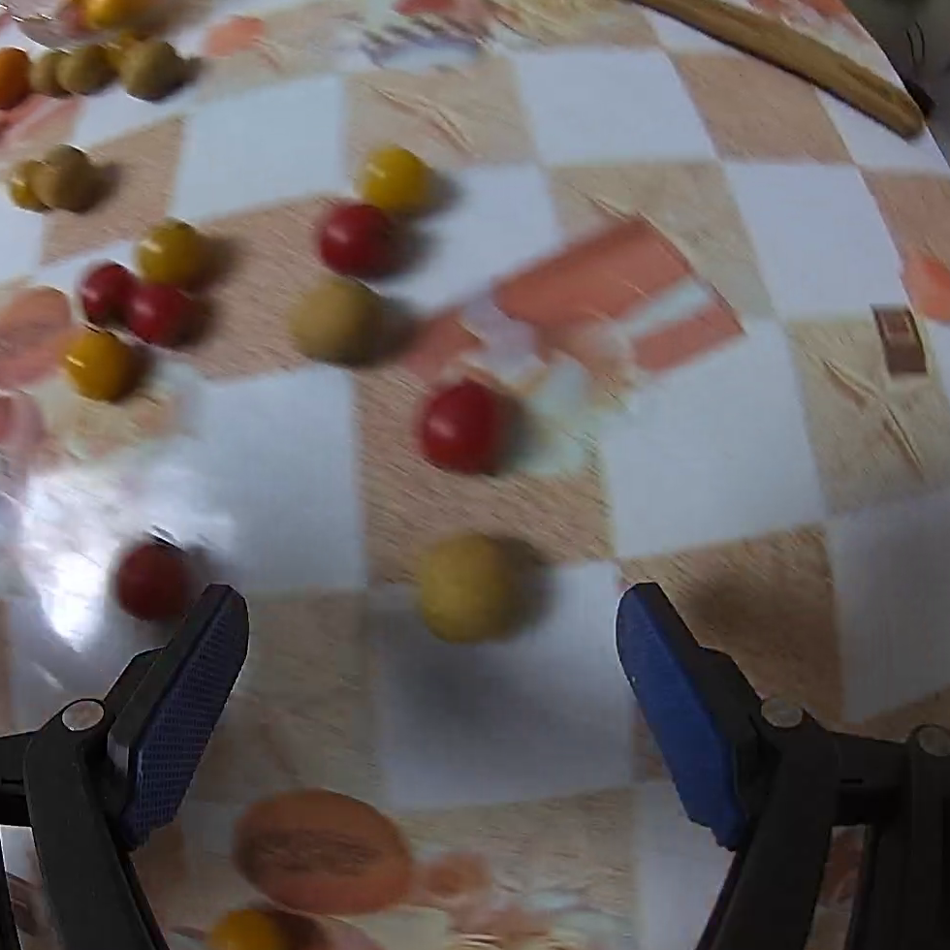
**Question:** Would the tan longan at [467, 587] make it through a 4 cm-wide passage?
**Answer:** yes

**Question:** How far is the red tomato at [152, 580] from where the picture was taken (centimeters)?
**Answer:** That's 14.4 cm.

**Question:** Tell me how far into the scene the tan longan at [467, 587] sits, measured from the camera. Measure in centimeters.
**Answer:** I'd estimate 13.2 cm.

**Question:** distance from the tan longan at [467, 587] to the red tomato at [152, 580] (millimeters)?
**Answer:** Approximately 84 mm.

